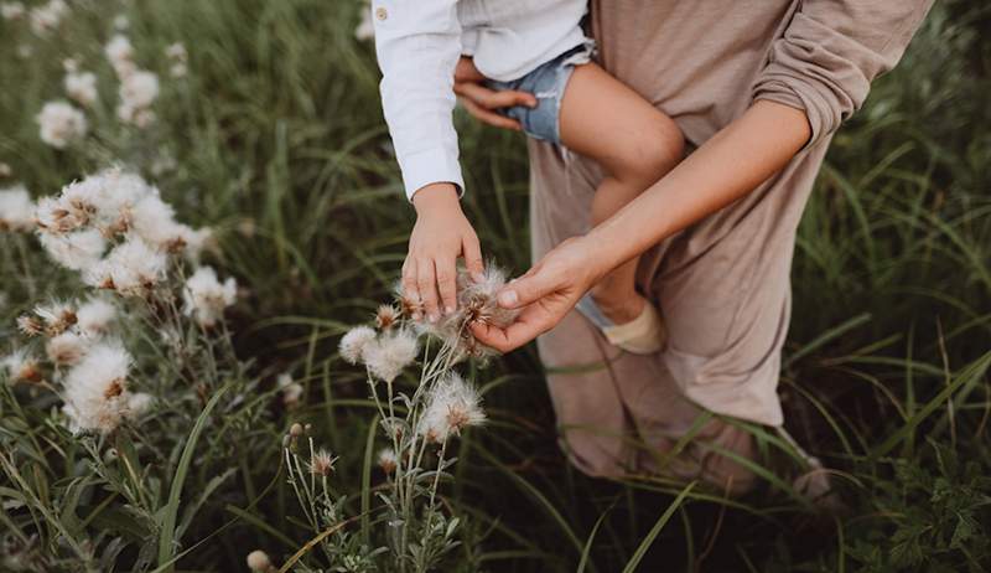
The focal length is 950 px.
Does the white shirt cuff lie beyond 2.8 ft of the camera?
(A) Yes
(B) No
(A) Yes
What distance is the point at (x=707, y=26) from the camera at?
(A) 4.3 ft
(B) 7.5 ft
(A) 4.3 ft
What is the depth value of the point at (x=622, y=321)?
(A) 3.6 ft
(B) 7.9 ft
(C) 5.3 ft
(D) 2.4 ft
(C) 5.3 ft
Depth estimate for the point at (x=608, y=50), please.
(A) 7.9 ft
(B) 2.7 ft
(C) 4.6 ft
(D) 13.4 ft
(C) 4.6 ft
Estimate how far from the lens the point at (x=626, y=408) is.
(A) 2.1 ft
(B) 3.6 ft
(C) 1.3 ft
(D) 6.1 ft
(D) 6.1 ft
How far from the point at (x=626, y=408) is the white shirt cuff near (x=431, y=170)?
(A) 2.7 ft
(B) 1.4 ft
(A) 2.7 ft
